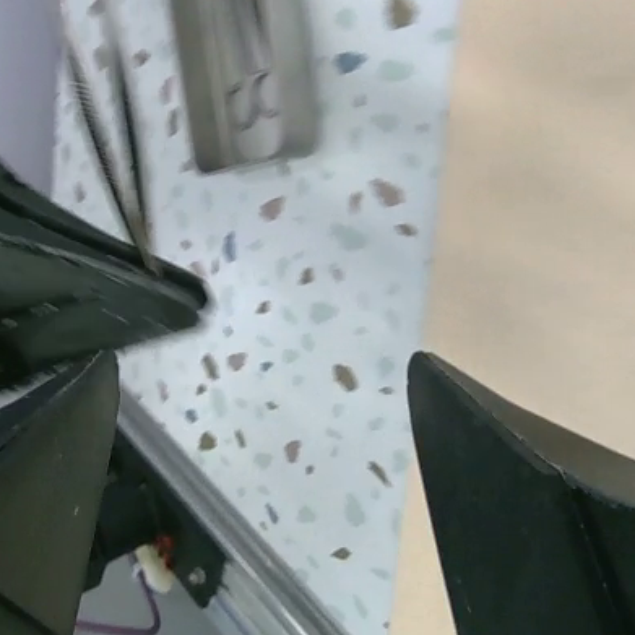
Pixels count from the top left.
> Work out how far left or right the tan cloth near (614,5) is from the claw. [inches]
right by 5.2 inches
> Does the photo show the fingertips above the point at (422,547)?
yes
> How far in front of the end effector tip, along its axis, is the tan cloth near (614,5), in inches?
6.0 inches
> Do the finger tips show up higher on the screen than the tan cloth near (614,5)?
no
